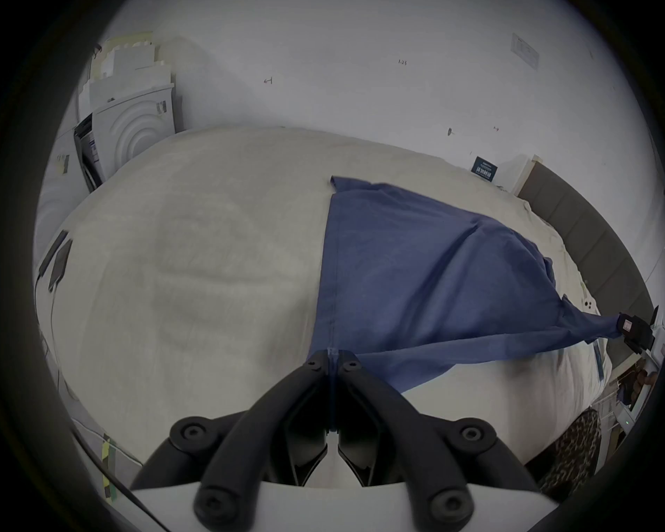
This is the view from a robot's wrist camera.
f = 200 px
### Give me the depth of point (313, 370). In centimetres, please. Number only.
8.5

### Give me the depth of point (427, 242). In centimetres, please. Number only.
29.2

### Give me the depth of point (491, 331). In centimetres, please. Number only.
19.2

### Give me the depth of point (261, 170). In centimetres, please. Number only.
40.6

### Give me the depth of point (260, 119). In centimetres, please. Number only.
84.8

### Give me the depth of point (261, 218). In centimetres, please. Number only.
29.3

